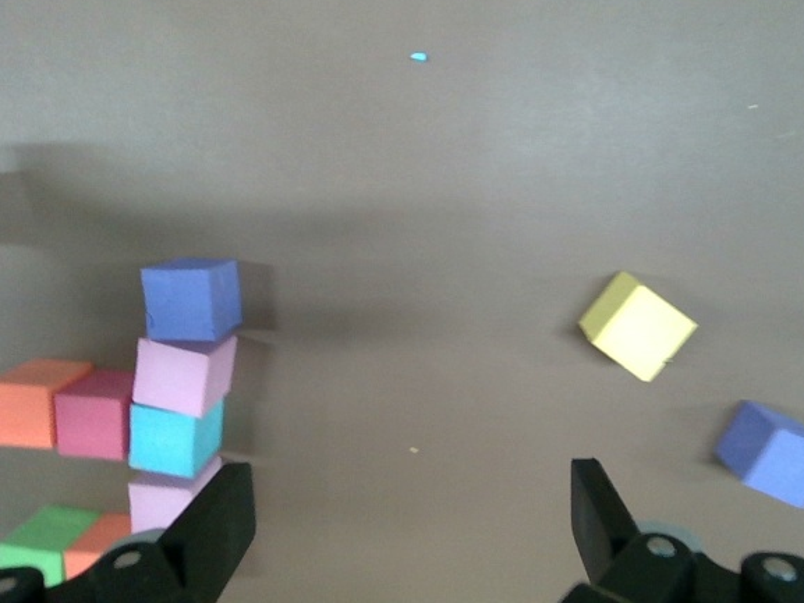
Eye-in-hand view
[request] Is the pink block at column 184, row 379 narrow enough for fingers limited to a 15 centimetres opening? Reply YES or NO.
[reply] YES
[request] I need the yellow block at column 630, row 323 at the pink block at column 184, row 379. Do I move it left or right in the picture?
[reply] Left
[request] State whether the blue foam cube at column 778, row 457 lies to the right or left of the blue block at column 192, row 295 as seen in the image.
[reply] Right
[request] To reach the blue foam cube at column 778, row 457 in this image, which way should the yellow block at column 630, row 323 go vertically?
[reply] Down
